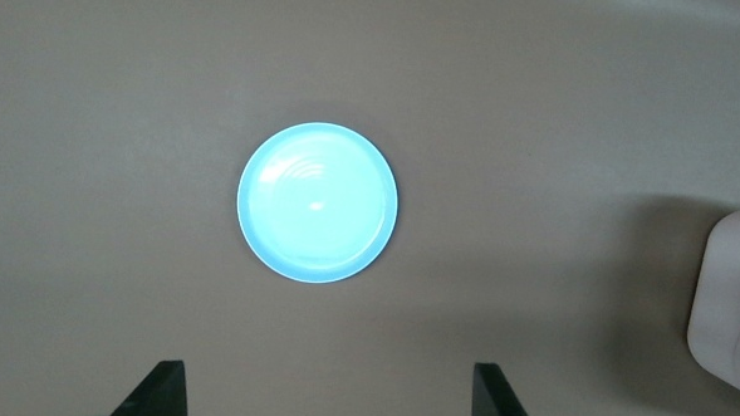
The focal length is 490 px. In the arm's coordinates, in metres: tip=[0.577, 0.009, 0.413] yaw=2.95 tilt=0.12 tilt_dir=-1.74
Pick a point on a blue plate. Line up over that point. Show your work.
Blue plate: pixel (318, 191)
Spot straight below the gripper: (352, 270)
Error right in the image ≈ -0.038 m
Error up in the image ≈ 0.093 m
Image right, in the arm's axes = (cos(yaw), sin(yaw)) = (cos(2.95), sin(2.95)) = (-0.982, 0.190)
Image up, in the arm's axes = (-sin(yaw), cos(yaw)) = (-0.190, -0.982)
Move = error right × image right + error up × image up = -0.038 × (-0.982, 0.190) + 0.093 × (-0.190, -0.982) = (0.020, -0.099) m
New position = tip + move = (0.577, 0.009) + (0.020, -0.099) = (0.597, -0.090) m
Length of the move = √(0.020² + (-0.099)²) = 0.101 m
Already lined up (within 0.02 m)? 0.101 ≥ 0.02, so no
